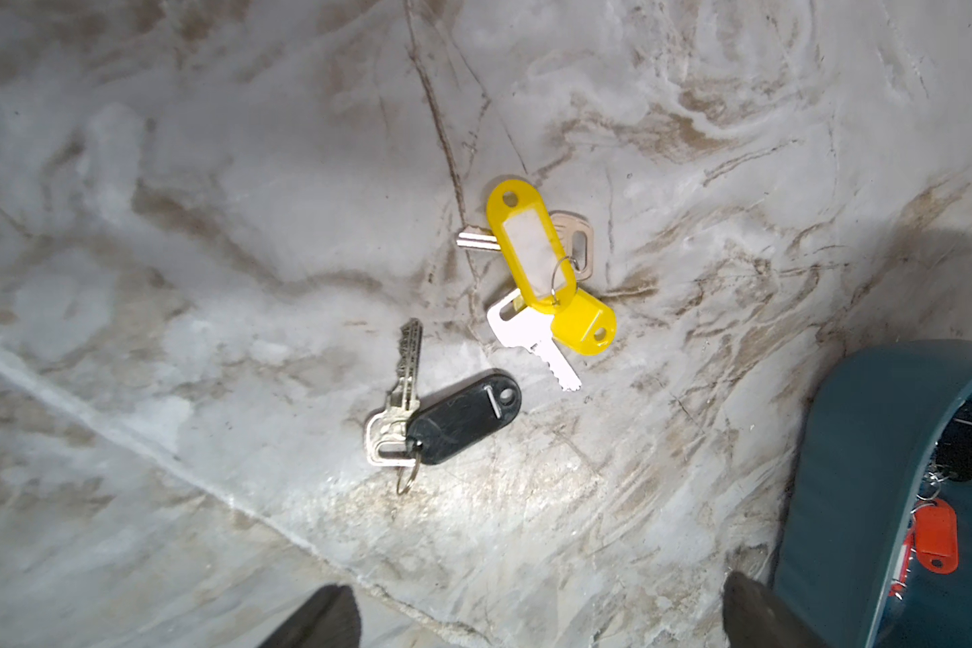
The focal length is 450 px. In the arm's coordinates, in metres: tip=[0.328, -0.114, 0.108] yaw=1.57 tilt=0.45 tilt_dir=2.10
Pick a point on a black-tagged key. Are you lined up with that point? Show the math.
Black-tagged key: pixel (475, 409)
Going straight down, the gripper lands at: (453, 429)
Offset right in the picture ≈ 0.009 m
Offset up in the picture ≈ 0.006 m
Picture right, in the arm's axes = (cos(yaw), sin(yaw)) = (cos(1.57), sin(1.57)) = (0.001, 1.000)
Picture up, in the arm's axes = (-sin(yaw), cos(yaw)) = (-1.000, 0.001)
Move = offset right × picture right + offset up × picture up = 0.009 × (0.001, 1.000) + 0.006 × (-1.000, 0.001) = (-0.006, 0.009) m
Target = tip + move = (0.328, -0.114) + (-0.006, 0.009) = (0.322, -0.105) m
Length of the move = √((-0.006)² + 0.009²) = 0.011 m
Lined up (within 0.02 m)? 0.011 < 0.02, so yes
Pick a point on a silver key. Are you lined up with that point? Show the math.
Silver key: pixel (520, 331)
Going straight down, the gripper lands at: (453, 429)
Offset right in the picture ≈ 0.028 m
Offset up in the picture ≈ 0.034 m
Picture right, in the arm's axes = (cos(yaw), sin(yaw)) = (cos(1.57), sin(1.57)) = (0.001, 1.000)
Picture up, in the arm's axes = (-sin(yaw), cos(yaw)) = (-1.000, 0.001)
Move = offset right × picture right + offset up × picture up = 0.028 × (0.001, 1.000) + 0.034 × (-1.000, 0.001) = (-0.034, 0.028) m
Target = tip + move = (0.328, -0.114) + (-0.034, 0.028) = (0.294, -0.086) m
Length of the move = √((-0.034)² + 0.028²) = 0.044 m
Lined up (within 0.02 m)? 0.044 ≥ 0.02, so no
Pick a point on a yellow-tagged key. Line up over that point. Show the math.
Yellow-tagged key: pixel (520, 222)
Going straight down, the gripper lands at: (453, 429)
Offset right in the picture ≈ 0.027 m
Offset up in the picture ≈ 0.073 m
Picture right, in the arm's axes = (cos(yaw), sin(yaw)) = (cos(1.57), sin(1.57)) = (0.001, 1.000)
Picture up, in the arm's axes = (-sin(yaw), cos(yaw)) = (-1.000, 0.001)
Move = offset right × picture right + offset up × picture up = 0.027 × (0.001, 1.000) + 0.073 × (-1.000, 0.001) = (-0.073, 0.027) m
Target = tip + move = (0.328, -0.114) + (-0.073, 0.027) = (0.255, -0.087) m
Length of the move = √((-0.073)² + 0.027²) = 0.078 m
Lined up already (within 0.02 m)? 0.078 ≥ 0.02, so no
